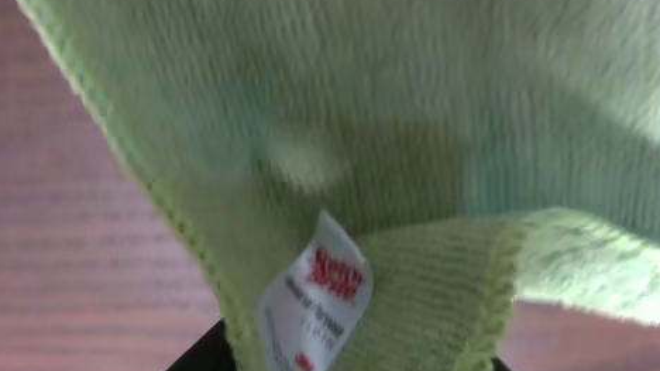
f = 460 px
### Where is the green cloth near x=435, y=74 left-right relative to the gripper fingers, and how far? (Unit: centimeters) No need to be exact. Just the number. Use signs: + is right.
2

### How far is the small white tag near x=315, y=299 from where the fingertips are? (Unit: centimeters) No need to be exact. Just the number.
1

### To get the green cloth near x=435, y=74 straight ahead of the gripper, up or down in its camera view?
up

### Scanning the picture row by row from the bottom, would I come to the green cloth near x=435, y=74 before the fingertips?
no

